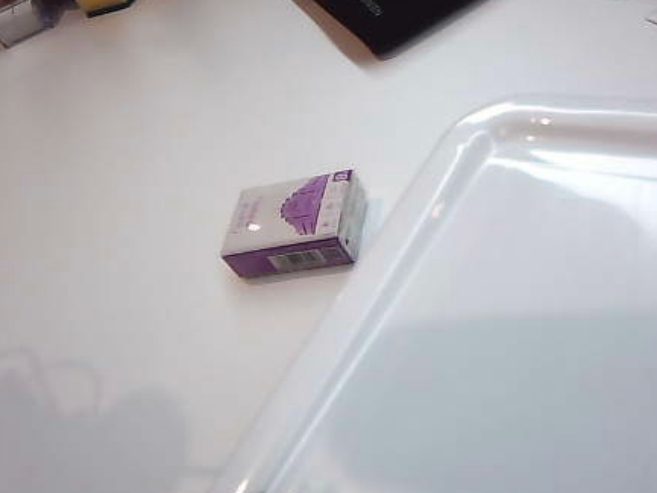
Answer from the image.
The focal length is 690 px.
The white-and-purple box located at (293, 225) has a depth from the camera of 38 centimetres.
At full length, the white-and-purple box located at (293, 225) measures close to 8 centimetres.
